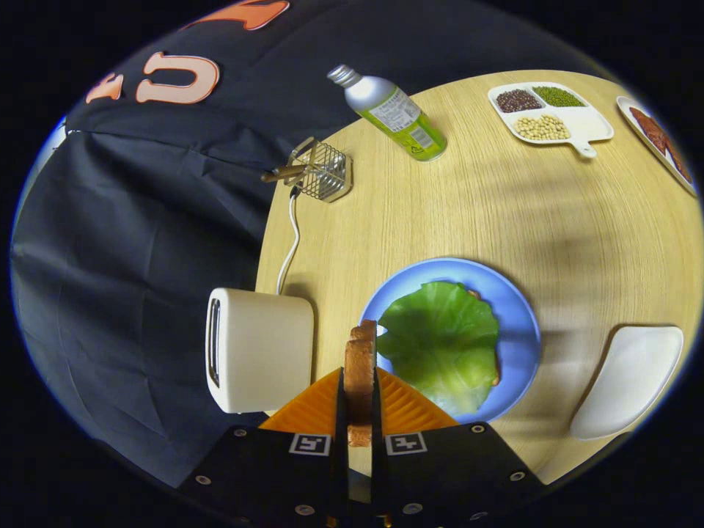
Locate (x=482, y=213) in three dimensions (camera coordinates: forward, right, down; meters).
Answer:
(0.231, 0.142, -0.065)

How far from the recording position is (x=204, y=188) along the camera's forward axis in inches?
30.57

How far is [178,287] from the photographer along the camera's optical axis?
0.686 metres

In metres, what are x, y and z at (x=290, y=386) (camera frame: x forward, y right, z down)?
(0.316, -0.097, 0.213)

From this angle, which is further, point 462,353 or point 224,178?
point 224,178

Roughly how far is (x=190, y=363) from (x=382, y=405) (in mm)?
864

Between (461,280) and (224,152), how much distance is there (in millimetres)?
929

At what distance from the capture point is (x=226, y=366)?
0.256 metres

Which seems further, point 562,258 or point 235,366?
point 235,366

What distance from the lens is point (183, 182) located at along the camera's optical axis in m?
0.718

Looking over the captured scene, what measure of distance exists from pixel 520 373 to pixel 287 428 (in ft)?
0.628

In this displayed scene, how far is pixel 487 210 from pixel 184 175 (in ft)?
3.241

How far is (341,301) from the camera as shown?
35.6 cm

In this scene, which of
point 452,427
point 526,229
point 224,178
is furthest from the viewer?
point 224,178

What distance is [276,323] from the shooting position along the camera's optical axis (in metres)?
0.323

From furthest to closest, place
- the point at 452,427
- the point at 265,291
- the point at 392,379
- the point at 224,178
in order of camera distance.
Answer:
the point at 224,178 > the point at 265,291 > the point at 392,379 > the point at 452,427

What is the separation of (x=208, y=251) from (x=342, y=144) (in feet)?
2.123

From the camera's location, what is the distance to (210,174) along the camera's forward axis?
0.746 m

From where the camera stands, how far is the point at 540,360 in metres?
0.150

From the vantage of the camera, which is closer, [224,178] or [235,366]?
[235,366]

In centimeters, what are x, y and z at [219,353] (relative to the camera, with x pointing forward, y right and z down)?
(26.3, -17.6, 13.3)

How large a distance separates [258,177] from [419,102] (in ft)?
2.322

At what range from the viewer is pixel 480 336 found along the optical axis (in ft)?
0.603
